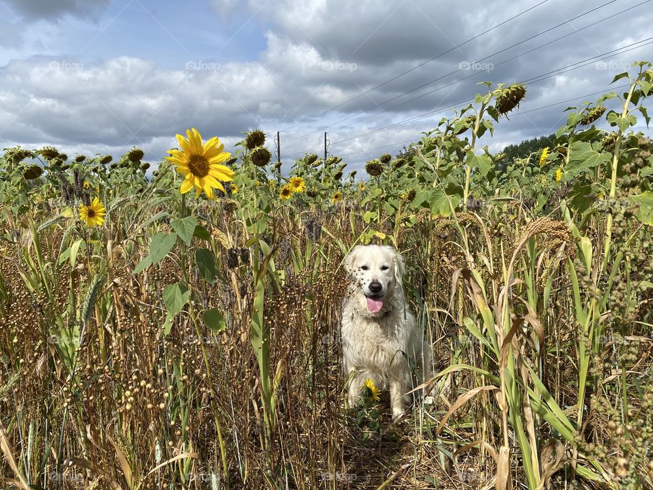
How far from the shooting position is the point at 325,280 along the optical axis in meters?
2.24

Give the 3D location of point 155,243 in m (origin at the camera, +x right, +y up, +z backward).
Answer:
(-0.60, 0.00, -1.47)

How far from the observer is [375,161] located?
522cm

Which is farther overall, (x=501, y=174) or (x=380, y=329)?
(x=501, y=174)

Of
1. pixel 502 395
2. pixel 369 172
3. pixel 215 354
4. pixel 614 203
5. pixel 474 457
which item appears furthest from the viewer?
pixel 369 172

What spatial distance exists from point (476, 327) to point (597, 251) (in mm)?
1145

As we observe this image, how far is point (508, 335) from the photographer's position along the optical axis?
4.45 feet

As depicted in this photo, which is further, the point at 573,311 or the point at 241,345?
the point at 573,311

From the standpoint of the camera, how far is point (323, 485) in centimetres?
182

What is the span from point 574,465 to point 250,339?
1403 mm

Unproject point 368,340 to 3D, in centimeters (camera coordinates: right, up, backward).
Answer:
(32, -71, -311)

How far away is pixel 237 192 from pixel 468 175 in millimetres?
3162

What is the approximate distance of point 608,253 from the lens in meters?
1.79

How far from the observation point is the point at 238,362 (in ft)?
5.31

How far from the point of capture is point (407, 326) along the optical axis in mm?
2987

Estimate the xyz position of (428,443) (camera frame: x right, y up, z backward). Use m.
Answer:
(0.52, -1.00, -2.12)

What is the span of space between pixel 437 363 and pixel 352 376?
1.05 m

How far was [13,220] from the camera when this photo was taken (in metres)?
4.02

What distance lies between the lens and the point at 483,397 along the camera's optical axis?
1830mm

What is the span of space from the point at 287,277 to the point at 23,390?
3.97 ft

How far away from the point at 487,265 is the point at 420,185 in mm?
2787

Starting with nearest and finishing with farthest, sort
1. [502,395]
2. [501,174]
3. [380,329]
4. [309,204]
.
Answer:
[502,395], [380,329], [309,204], [501,174]

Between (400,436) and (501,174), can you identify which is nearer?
(400,436)
